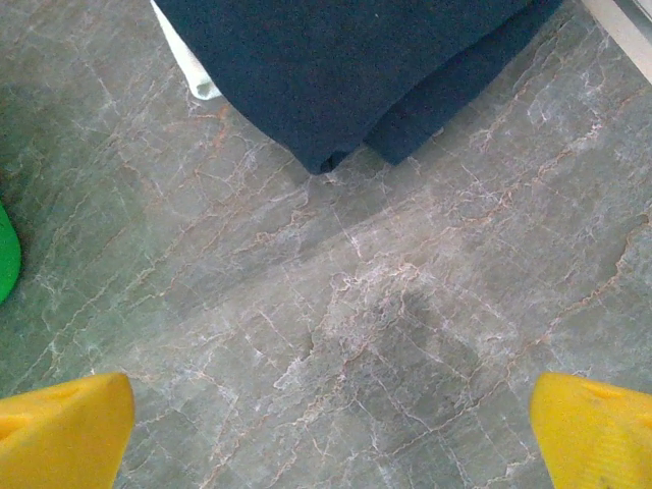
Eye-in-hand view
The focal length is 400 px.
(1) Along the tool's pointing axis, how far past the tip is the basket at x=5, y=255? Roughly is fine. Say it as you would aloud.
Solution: fourteen centimetres
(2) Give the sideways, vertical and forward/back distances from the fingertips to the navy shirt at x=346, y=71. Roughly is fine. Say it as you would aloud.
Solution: right: one centimetre; up: six centimetres; forward: ten centimetres
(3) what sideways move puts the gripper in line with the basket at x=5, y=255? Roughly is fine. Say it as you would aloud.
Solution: left: nineteen centimetres
